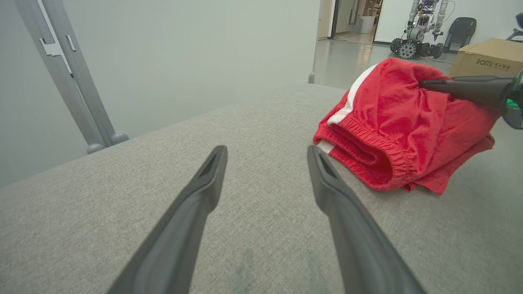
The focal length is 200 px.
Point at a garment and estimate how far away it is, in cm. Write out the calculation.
Position in the image: (392, 126)
Opposite edges: (352, 86), (457, 169)
Size in the image = √((457 − 352)² + (169 − 86)²) = 134 px
Physical size ≈ 14.6 cm
Depth = focal length × physical size ÷ size in the image = 200 × 14.6 ÷ 134 = 21.8 cm
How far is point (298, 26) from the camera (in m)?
0.942
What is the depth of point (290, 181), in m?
0.219
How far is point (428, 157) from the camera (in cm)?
19.1
